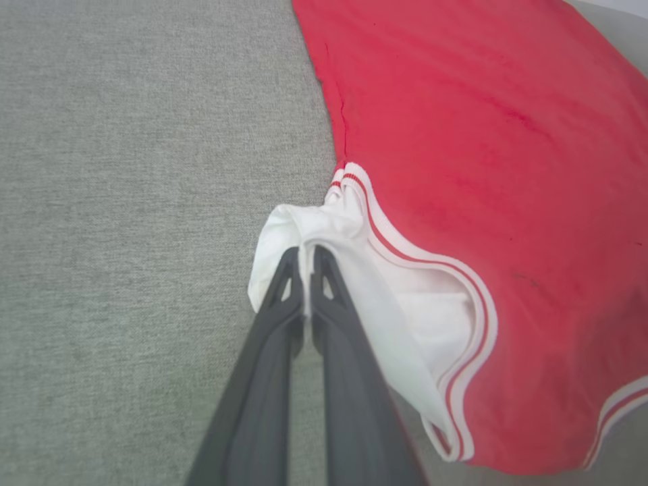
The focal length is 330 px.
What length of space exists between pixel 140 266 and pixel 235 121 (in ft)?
0.306

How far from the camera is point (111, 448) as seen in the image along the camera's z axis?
124 millimetres

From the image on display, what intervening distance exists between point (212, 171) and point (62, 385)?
0.112 metres

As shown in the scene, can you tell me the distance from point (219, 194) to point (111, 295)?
66 millimetres

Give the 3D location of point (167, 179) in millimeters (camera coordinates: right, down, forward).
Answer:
(-78, -32, 163)

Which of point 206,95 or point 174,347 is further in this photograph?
point 206,95

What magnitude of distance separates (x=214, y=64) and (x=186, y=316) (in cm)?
15.3

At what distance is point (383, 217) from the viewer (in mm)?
177

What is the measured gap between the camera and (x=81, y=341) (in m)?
0.132

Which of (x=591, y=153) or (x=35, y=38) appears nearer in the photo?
(x=35, y=38)

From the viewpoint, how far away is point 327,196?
17.5 cm

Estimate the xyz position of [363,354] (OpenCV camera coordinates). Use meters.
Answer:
(0.008, 0.022, 0.067)

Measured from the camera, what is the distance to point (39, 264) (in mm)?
138

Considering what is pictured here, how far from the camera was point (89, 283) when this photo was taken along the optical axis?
0.458 feet

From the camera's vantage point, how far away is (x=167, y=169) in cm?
16.5

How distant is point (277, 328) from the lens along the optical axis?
7.1cm

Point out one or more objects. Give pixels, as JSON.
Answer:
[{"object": "sleeve", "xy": [404, 304]}]

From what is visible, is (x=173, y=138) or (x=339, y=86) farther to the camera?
(x=339, y=86)
